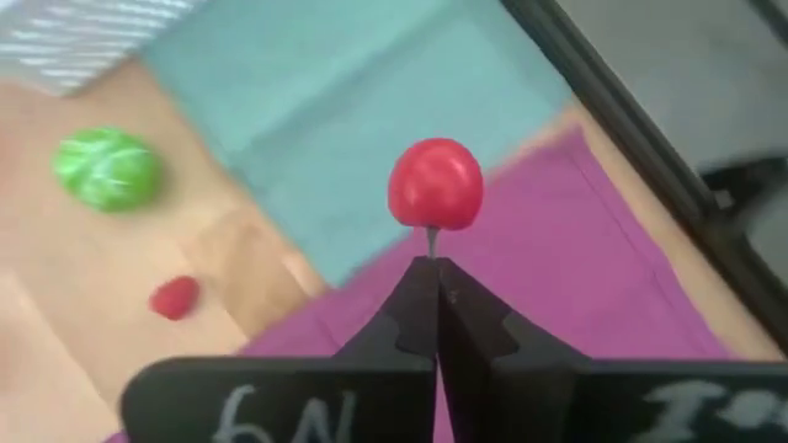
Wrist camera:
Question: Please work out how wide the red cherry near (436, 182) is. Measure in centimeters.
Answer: Around 2.4 cm

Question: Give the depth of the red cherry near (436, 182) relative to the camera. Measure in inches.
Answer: Around 3.8 in

